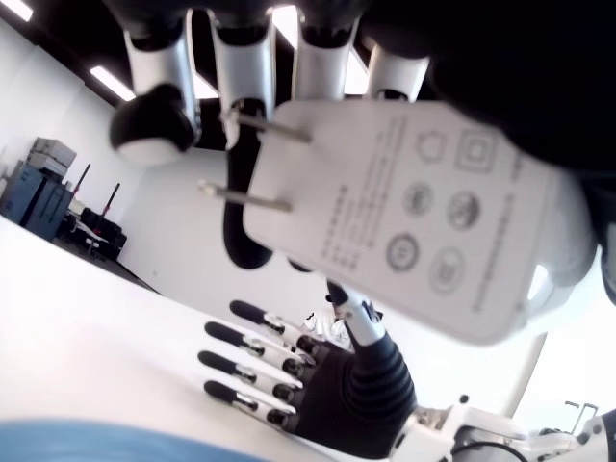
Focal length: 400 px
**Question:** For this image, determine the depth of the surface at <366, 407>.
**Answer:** 238 millimetres.

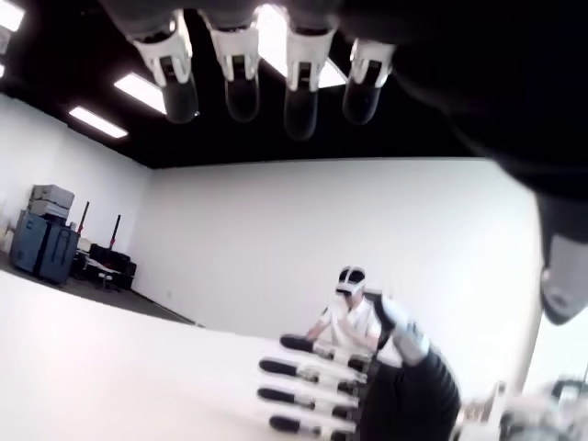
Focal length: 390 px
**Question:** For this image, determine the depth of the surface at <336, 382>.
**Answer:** 304 millimetres.

